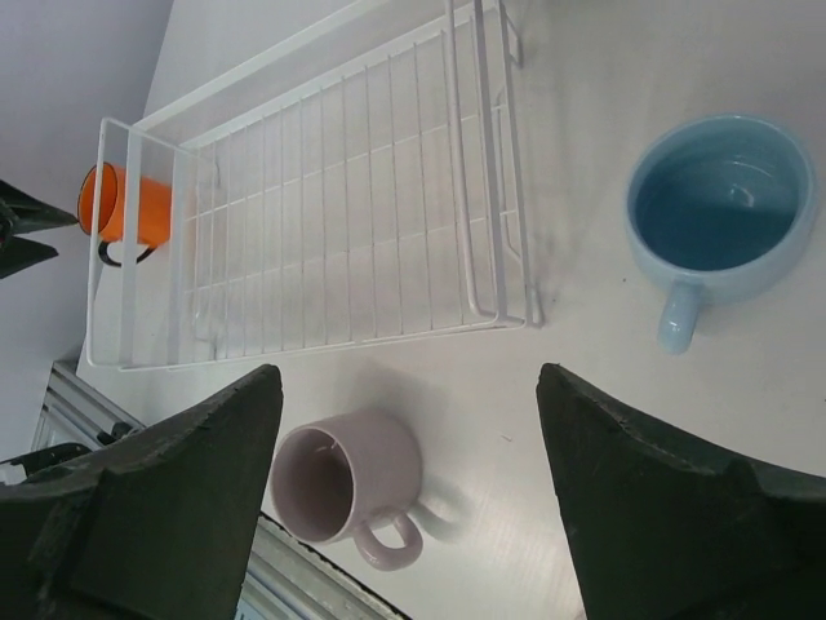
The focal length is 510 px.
The straight-line distance between the gripper tips and the light blue cup located at (x=720, y=194) is 29.3 centimeters.
The distance separating the dish rack located at (x=349, y=209) from the fingertips is 38.0 centimeters.
